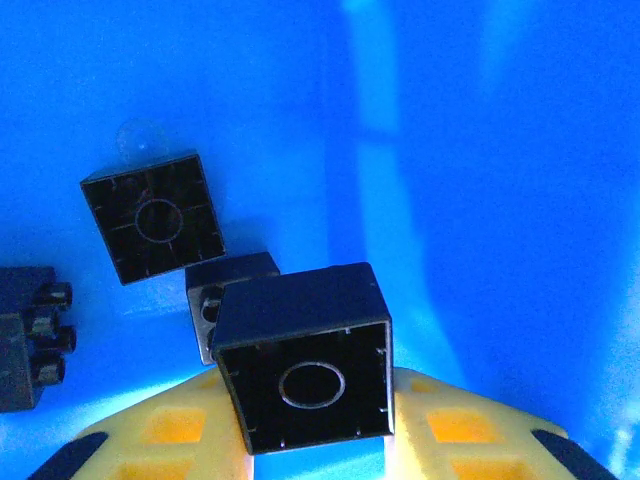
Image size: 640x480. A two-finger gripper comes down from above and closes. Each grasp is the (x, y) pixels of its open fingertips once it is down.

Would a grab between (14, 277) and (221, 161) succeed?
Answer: No

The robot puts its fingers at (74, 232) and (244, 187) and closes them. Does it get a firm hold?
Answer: Yes

